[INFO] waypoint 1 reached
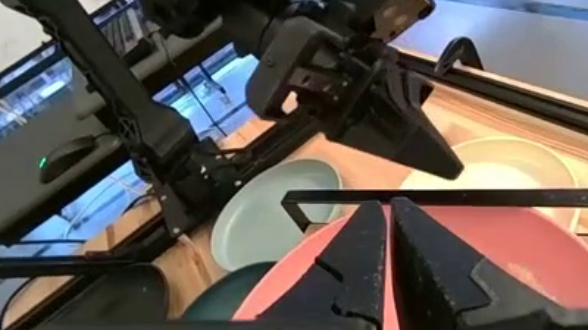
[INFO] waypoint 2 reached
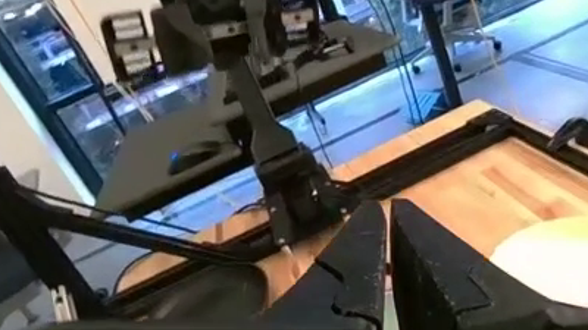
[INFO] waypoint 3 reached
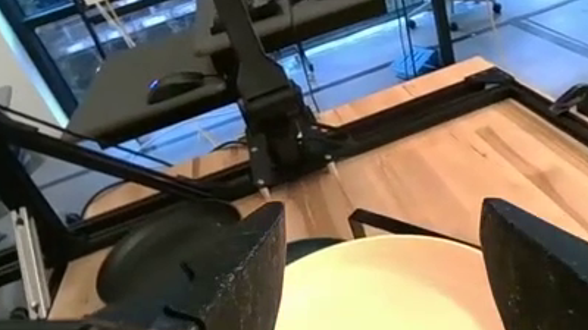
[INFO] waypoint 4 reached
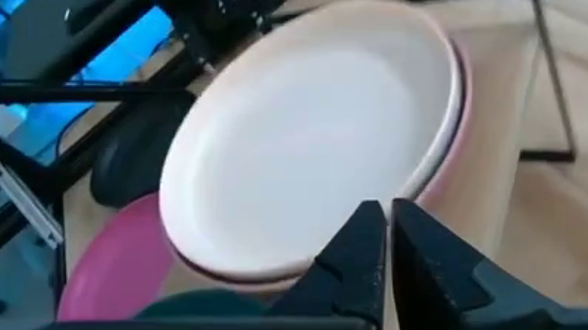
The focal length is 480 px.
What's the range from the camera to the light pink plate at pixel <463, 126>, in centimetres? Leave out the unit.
20.9

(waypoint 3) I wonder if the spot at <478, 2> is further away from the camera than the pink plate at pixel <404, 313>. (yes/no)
Yes

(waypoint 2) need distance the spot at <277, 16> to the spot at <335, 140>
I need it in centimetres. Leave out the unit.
284.2

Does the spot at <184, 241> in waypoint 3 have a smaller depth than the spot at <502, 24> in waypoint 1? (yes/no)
Yes

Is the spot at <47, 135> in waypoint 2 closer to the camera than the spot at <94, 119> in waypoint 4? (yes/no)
No

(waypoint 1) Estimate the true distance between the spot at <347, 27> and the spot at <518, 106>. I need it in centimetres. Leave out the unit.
33.3

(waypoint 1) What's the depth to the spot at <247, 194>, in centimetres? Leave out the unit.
67.5

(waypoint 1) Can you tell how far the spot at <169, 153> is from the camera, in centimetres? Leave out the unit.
64.7

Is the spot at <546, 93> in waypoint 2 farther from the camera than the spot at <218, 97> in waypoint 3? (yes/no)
Yes

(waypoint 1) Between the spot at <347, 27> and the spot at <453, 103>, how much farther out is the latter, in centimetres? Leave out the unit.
31.3

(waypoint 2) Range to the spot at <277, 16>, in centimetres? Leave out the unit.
41.7

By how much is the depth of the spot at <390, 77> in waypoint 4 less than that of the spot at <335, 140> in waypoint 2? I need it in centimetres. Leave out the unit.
296.7

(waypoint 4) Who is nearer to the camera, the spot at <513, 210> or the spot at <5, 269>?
spot at <513, 210>

